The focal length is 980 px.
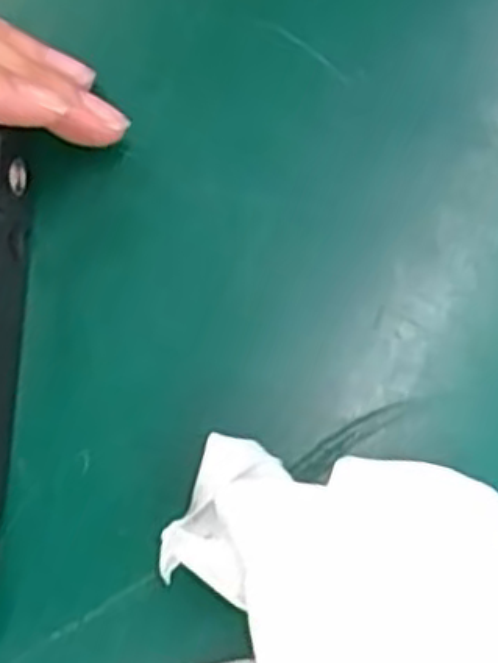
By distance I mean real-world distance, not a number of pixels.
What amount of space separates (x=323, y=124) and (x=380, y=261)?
40mm

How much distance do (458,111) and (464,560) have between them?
0.381 feet

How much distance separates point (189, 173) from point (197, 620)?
4.23 inches

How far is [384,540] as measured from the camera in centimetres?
20.7

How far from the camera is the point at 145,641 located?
226 mm

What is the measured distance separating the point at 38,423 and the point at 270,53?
112 millimetres

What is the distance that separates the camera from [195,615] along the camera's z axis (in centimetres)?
22.5

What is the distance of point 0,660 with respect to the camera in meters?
0.228

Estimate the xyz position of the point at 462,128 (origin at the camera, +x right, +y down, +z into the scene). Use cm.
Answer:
(5.6, -5.4, 25.0)

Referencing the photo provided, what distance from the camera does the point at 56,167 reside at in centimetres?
26.0

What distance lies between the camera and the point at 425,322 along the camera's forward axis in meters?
0.239

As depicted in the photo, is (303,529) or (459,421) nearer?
(303,529)

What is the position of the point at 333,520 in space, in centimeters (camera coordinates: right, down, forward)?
(1.8, 3.9, 20.7)

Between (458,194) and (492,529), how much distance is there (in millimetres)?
88

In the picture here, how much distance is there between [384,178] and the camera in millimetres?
248

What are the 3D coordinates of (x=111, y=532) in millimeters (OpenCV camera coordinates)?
(-30, 45, 230)

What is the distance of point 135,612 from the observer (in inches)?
8.94

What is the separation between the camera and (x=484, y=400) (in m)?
0.232

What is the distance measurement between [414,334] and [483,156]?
0.170 feet
